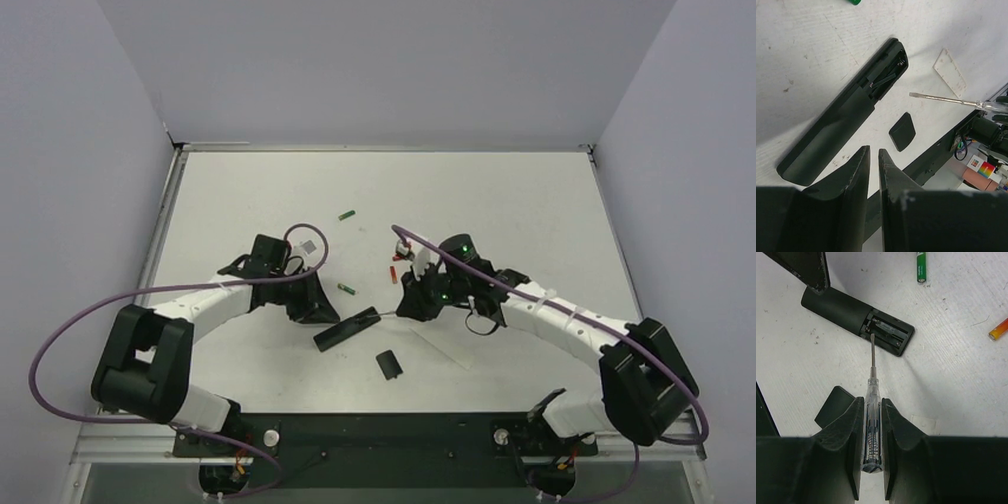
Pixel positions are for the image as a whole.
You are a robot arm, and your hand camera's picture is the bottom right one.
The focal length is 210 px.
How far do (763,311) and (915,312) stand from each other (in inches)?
8.68

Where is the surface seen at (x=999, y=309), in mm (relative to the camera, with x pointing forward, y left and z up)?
(210, -119, 69)

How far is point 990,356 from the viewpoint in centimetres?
21.2

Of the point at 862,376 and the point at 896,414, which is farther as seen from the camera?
the point at 862,376

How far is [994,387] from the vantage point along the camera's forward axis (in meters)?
0.210

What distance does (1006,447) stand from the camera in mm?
34

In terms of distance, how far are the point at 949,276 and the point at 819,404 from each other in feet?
0.708

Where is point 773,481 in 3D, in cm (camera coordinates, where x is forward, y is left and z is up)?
(2.9, 1.6, -1.5)

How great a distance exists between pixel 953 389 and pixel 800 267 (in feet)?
0.620

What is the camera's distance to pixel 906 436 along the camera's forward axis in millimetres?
80

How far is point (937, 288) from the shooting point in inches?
8.95

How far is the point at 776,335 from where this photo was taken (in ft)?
0.942

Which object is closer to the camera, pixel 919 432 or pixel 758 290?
pixel 919 432

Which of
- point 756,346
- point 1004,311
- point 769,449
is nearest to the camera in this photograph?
point 769,449

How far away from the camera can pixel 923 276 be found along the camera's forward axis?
0.223m

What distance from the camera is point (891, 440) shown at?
0.076 meters

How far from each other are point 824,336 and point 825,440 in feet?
0.703

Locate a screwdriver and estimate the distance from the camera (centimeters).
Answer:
[872,386], 15.1 centimeters
